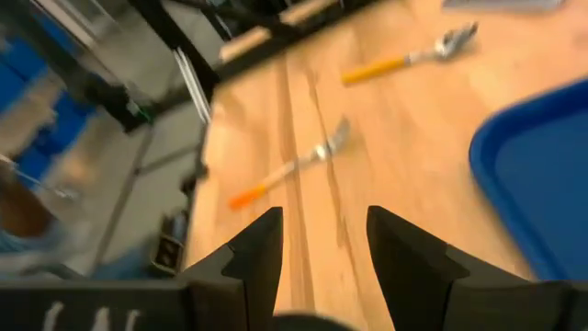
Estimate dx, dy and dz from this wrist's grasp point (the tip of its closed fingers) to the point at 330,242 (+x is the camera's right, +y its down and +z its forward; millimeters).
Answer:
(27, 62, 207)

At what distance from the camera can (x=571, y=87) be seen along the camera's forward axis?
0.889 feet

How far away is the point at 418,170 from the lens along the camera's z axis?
317mm

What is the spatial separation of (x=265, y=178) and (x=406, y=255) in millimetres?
353

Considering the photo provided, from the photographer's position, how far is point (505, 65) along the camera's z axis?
0.344m

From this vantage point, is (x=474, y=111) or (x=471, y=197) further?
(x=474, y=111)

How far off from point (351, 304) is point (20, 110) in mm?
3908

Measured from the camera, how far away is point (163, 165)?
228.4 cm

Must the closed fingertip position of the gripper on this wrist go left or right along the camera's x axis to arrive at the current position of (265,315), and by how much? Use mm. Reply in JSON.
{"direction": "left", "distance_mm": 18}

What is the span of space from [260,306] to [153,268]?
13.70 inches

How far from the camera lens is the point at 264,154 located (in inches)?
17.98

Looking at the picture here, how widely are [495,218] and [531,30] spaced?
0.258 metres

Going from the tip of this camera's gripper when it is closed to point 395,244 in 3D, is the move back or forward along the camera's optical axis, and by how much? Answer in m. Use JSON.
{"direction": "back", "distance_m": 0.029}

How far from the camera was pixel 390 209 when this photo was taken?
0.307m

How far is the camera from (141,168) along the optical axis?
2.421 meters

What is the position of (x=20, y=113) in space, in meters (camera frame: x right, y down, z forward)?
(-2.731, -0.529, 2.920)

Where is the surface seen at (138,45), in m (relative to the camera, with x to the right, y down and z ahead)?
(-2.078, -1.605, 3.894)

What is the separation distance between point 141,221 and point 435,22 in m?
2.045

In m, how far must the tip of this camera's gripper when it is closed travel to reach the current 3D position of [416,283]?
0.044

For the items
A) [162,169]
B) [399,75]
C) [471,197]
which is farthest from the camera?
[162,169]

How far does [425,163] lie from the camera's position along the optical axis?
1.044 feet

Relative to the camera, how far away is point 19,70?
2.956 m

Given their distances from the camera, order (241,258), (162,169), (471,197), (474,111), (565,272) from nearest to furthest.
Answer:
(241,258)
(565,272)
(471,197)
(474,111)
(162,169)

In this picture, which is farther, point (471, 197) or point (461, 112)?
point (461, 112)

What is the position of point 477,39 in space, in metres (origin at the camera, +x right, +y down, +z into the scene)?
(0.242, -0.169, 0.390)

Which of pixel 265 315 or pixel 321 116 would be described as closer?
pixel 265 315

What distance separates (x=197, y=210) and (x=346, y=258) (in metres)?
0.252
